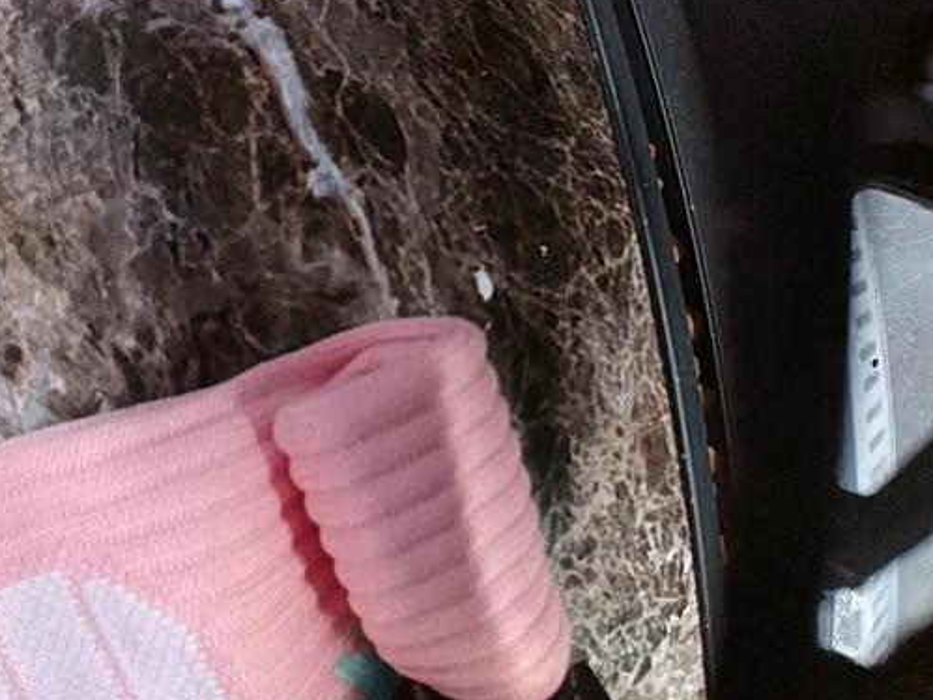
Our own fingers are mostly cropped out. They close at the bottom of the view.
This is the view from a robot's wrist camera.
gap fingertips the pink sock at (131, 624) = 5.7 centimetres
